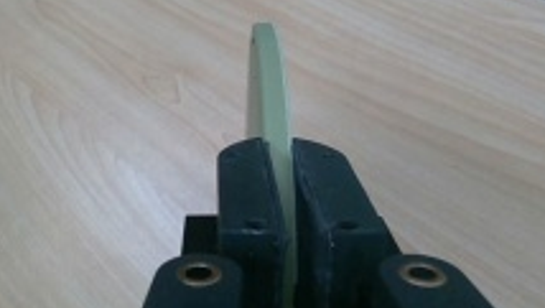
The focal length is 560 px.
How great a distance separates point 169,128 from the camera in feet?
1.044

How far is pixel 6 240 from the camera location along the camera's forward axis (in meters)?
0.288

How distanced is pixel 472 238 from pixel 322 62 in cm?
13.2

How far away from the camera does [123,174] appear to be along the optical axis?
304 millimetres

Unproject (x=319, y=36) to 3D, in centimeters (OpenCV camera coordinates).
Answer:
(2.9, -7.3, 34.6)

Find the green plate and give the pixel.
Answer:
(268, 85)

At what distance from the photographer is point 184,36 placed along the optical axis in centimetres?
35.7

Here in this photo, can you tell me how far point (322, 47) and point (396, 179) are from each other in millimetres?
100

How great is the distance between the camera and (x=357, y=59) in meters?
0.334

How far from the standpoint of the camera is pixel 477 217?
0.274 m

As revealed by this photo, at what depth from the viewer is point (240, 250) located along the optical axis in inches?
3.03

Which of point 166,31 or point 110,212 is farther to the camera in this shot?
point 166,31

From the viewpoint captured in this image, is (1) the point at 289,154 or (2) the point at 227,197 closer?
(2) the point at 227,197

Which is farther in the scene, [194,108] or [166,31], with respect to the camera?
[166,31]

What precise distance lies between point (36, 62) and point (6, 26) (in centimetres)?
4.9

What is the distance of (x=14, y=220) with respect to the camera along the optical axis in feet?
0.966

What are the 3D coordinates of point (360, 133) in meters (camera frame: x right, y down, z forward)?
(0.047, -0.011, 0.305)

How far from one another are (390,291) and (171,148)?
25.3 centimetres
